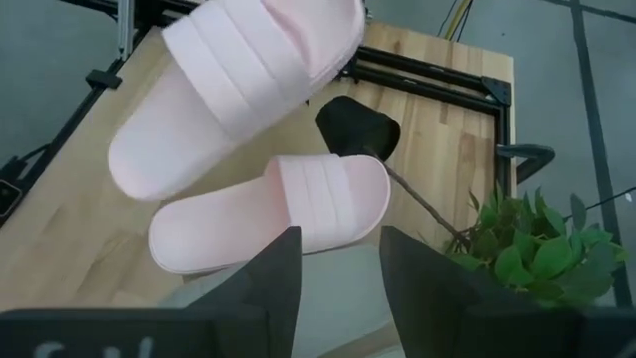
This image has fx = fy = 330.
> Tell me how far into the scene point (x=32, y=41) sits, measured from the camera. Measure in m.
1.705m
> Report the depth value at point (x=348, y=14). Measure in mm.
213mm
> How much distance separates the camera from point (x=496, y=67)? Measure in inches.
28.1in
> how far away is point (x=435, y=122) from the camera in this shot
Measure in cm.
63.0cm
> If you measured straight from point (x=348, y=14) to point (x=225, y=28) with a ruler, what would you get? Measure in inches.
3.2in
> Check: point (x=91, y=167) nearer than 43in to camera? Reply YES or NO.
YES
